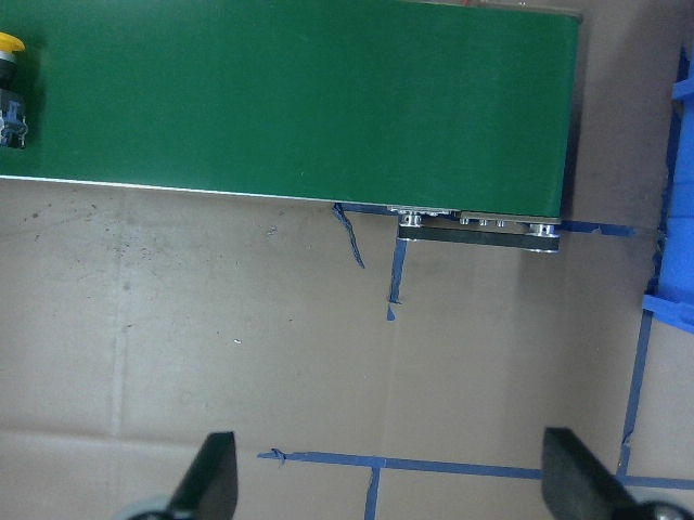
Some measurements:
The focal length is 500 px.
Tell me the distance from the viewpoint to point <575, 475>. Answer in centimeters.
approximately 12.3 centimeters
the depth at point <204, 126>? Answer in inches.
approximately 14.8 inches
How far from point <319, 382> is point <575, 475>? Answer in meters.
approximately 0.362 meters
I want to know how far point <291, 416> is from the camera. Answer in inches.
approximately 18.6 inches
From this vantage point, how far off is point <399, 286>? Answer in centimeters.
approximately 46.3 centimeters
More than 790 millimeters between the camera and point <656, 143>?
no
